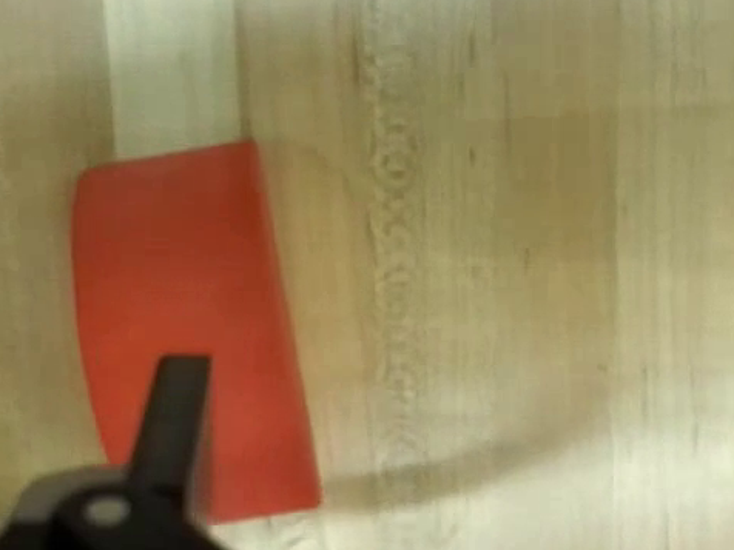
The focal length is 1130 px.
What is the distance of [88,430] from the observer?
0.247 m

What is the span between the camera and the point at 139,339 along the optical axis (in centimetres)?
20.4

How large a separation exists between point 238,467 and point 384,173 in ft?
0.232

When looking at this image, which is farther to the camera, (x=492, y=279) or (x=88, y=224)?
(x=492, y=279)

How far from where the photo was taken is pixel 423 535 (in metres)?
0.256

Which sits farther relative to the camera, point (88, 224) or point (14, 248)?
point (14, 248)

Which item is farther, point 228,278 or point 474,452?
point 474,452

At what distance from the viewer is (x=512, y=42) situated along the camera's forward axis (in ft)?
0.778

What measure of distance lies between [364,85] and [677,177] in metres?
0.070

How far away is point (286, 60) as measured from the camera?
23.6 centimetres

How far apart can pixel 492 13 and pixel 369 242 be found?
5.4cm

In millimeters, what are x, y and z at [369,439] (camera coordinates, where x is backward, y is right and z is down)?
(-252, 0, 37)

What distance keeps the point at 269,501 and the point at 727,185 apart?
0.118 meters

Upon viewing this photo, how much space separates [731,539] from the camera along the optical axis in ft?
0.853

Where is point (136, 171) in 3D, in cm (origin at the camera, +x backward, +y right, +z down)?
(-22.8, -4.7, -2.1)

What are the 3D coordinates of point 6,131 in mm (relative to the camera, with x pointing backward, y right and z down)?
(-236, -76, -30)

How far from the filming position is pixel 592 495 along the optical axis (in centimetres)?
25.6

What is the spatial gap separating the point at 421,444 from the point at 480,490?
0.68 inches

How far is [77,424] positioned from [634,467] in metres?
0.124

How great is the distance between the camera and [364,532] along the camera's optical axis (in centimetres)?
25.5

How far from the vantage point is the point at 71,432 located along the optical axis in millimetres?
247
